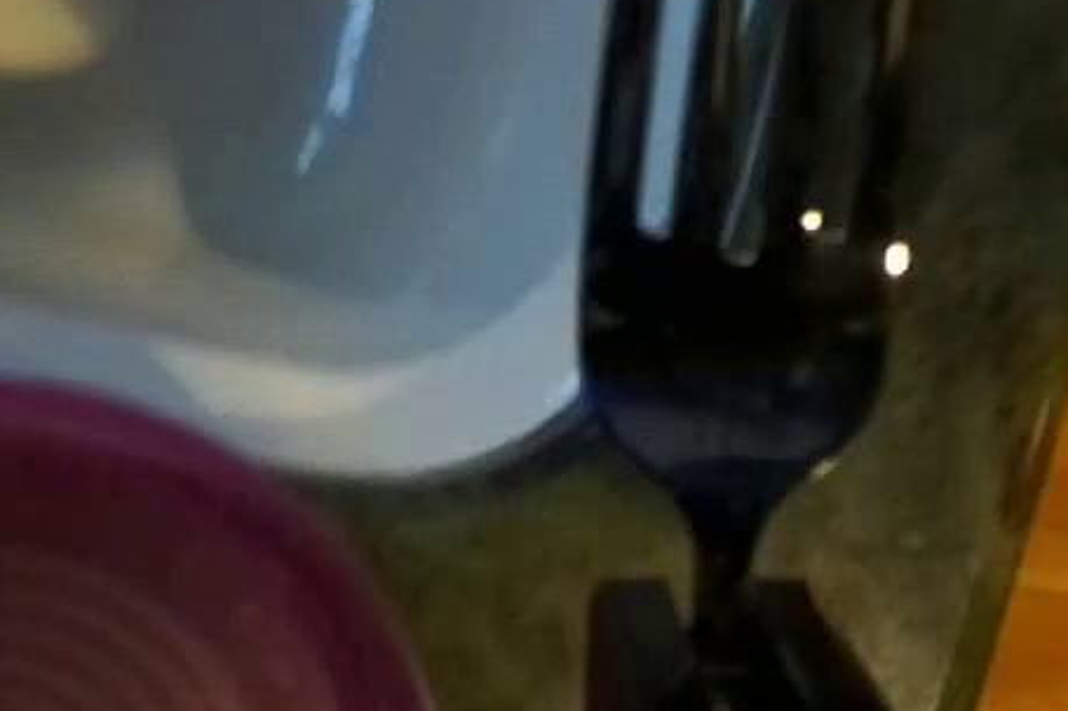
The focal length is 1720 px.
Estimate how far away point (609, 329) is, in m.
0.163
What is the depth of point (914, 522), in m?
0.378
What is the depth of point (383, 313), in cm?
42.1
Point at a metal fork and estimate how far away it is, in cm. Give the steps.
Location: (733, 296)
Endpoints: (589, 188), (887, 202)
Apparent span = √((887 − 589)² + (202 − 188)²) = 298 px
Real span ≈ 2.7 cm
Distance = focal length × real span ÷ apparent span = 1720 × 2.7 ÷ 298 = 15.6 cm
